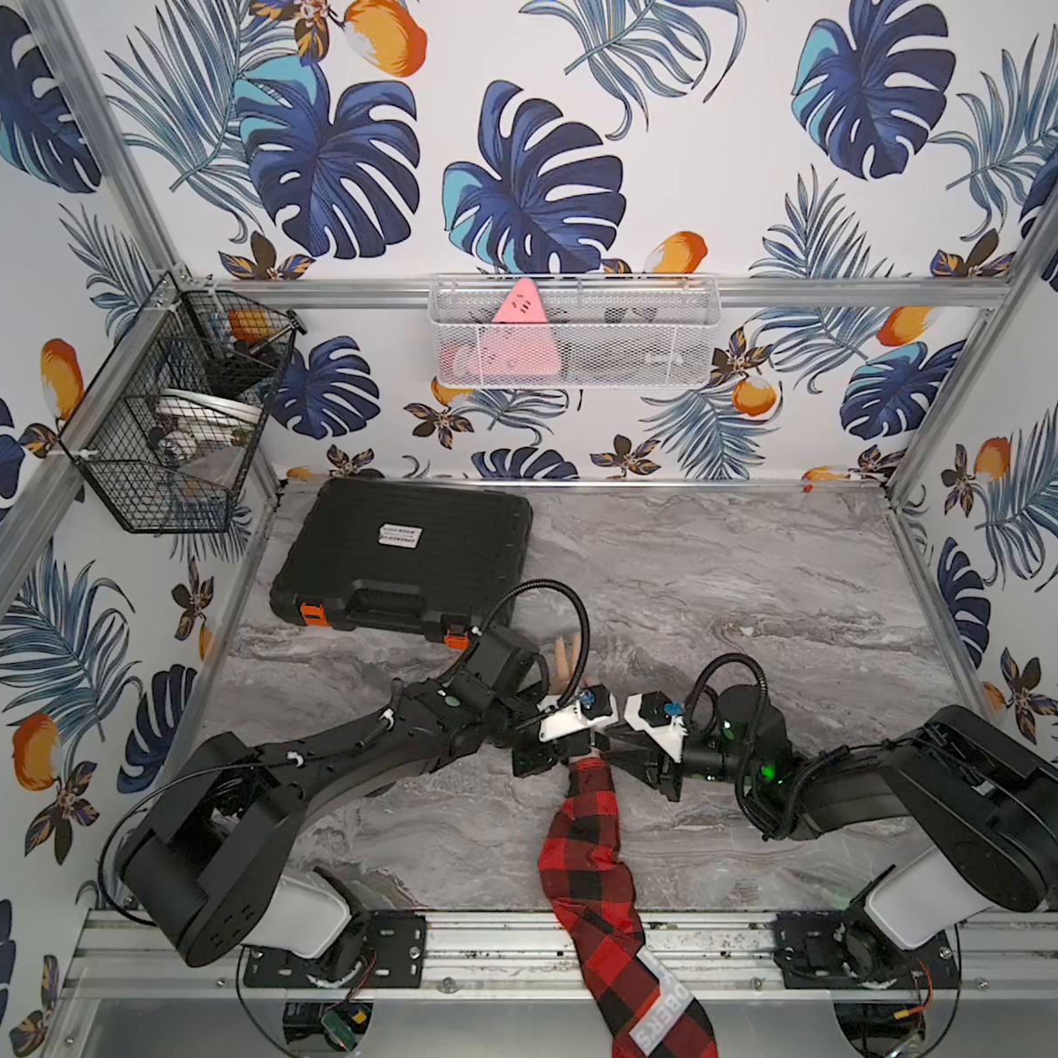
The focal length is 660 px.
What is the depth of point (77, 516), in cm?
77.8
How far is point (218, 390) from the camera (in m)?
0.927
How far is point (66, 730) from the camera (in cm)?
74.8
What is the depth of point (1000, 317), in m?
0.964
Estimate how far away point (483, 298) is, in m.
0.938
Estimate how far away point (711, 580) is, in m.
1.111
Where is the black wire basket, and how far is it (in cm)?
(168, 434), 84.5 cm
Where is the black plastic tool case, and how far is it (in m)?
(426, 555), 1.067 m
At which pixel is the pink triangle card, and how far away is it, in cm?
(519, 342), 92.8 cm
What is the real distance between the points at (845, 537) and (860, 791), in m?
0.680
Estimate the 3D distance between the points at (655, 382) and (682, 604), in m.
0.360
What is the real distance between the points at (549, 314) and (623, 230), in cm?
14.7
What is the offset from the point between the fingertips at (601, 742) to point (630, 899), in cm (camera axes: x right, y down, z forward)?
2.9, 16.5, -7.1
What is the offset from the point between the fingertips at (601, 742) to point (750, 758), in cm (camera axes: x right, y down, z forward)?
15.0, -2.1, -13.5
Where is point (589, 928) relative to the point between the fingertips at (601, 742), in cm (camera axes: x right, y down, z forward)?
-2.1, 18.9, -8.9
